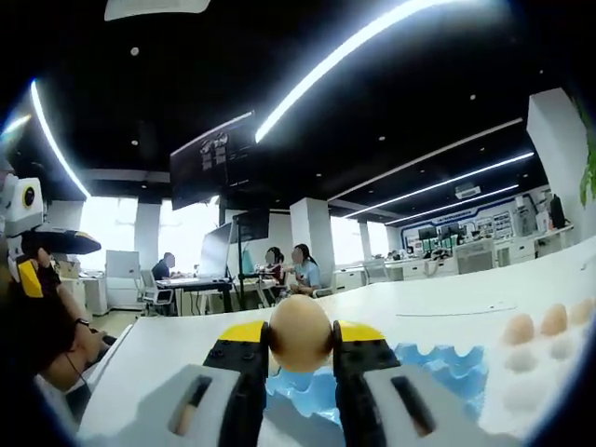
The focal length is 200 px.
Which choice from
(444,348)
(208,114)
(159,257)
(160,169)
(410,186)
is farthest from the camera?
(410,186)

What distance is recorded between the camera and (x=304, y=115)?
2.293 m

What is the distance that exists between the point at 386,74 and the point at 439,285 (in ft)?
7.440

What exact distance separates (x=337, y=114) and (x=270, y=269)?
240.2 centimetres

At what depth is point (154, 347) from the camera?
9.68 inches

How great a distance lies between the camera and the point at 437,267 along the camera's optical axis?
6.666 feet

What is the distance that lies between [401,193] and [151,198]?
250.96 inches

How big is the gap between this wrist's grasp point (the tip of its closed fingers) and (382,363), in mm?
71

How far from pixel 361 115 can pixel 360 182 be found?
2.031 m

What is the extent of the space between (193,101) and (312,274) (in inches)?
105.39

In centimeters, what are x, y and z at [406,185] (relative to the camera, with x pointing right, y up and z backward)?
(263.9, 113.4, -432.8)

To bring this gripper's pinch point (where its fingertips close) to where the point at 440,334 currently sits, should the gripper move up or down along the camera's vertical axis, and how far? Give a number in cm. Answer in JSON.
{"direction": "down", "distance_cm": 11.6}

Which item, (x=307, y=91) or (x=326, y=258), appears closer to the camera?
(x=307, y=91)

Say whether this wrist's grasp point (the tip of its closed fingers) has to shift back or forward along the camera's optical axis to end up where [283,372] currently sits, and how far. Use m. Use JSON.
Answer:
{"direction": "forward", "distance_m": 0.042}

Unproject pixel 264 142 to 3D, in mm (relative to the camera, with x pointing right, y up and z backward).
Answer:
(-554, 1350, -2760)

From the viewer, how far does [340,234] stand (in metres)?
5.588

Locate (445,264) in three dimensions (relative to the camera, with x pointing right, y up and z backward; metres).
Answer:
(1.796, -0.411, -1.936)

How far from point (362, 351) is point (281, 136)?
9.801 ft

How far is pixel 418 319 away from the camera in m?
0.332

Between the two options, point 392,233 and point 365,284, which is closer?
point 365,284

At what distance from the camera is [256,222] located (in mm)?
2041

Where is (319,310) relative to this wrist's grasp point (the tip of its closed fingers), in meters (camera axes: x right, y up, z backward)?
(0.000, 0.009, 0.020)

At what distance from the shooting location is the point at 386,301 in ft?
1.881

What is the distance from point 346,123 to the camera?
244.1 centimetres

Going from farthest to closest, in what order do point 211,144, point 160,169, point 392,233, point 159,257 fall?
point 392,233
point 159,257
point 160,169
point 211,144

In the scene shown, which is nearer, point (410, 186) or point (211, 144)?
point (211, 144)

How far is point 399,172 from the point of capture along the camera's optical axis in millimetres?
3779
